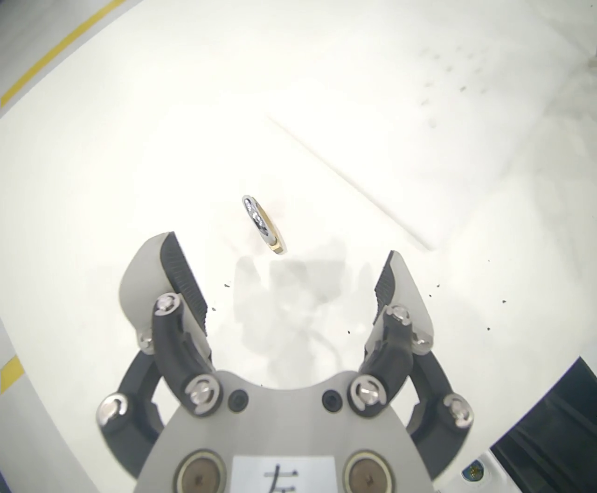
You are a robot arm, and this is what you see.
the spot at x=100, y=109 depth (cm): 22.0
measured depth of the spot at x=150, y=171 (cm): 21.2
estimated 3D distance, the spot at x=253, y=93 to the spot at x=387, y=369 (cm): 24.6
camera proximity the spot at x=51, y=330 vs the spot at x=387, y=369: spot at x=387, y=369
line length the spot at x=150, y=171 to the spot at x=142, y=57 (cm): 13.4
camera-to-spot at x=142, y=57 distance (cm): 22.3
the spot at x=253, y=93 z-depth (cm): 21.3
